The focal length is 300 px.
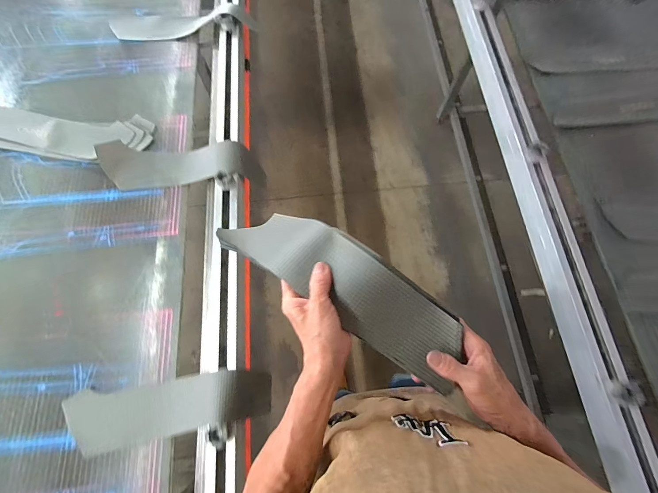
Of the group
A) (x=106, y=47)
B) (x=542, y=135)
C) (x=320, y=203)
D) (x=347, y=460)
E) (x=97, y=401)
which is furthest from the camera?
(x=320, y=203)

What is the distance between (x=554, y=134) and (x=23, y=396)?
126.2 centimetres

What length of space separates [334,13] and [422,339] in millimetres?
2156

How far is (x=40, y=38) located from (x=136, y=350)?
2.977 ft

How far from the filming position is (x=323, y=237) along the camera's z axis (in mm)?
401

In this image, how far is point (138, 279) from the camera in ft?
2.111

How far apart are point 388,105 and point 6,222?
1.577 meters

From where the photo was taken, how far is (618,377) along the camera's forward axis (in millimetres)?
546

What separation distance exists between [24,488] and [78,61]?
0.975 metres

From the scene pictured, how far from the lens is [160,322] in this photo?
613mm

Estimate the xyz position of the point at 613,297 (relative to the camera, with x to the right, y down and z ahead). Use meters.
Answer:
(0.592, 0.106, 0.631)

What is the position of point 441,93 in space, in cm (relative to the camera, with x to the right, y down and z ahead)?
(58.0, -79.1, 156.9)

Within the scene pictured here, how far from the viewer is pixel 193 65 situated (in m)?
0.819

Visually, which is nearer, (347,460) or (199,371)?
(347,460)

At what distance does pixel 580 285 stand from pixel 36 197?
118.3 centimetres

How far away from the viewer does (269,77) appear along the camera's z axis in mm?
1621

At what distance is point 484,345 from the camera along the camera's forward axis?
0.383 meters

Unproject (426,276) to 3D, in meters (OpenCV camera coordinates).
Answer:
(0.448, 0.137, 1.394)

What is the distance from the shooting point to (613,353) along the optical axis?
1.843 ft

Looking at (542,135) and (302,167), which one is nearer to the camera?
(542,135)

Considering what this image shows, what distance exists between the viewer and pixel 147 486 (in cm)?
52.3

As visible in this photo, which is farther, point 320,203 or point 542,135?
point 320,203

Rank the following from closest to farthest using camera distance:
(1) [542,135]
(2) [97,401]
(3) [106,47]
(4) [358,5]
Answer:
(2) [97,401] < (1) [542,135] < (3) [106,47] < (4) [358,5]
